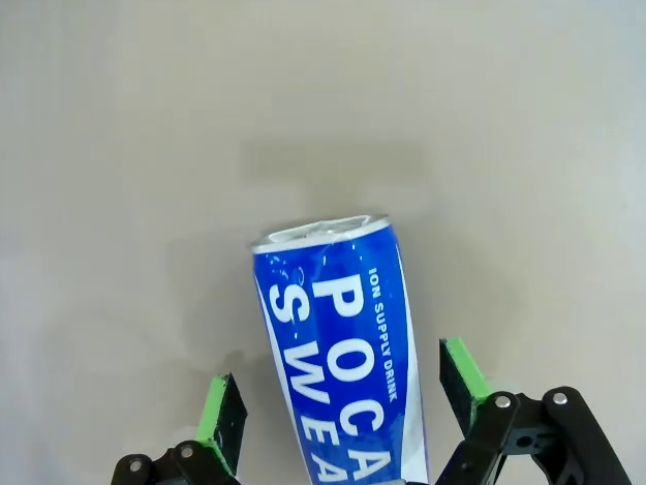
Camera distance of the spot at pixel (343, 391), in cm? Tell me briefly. Seen from the camera, the spot at pixel (343, 391) lies at a depth of 11.6 centimeters.
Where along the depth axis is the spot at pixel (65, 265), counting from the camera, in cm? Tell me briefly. The depth of the spot at pixel (65, 265) is 15.6 centimeters.
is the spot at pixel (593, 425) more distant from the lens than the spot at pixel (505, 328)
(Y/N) N
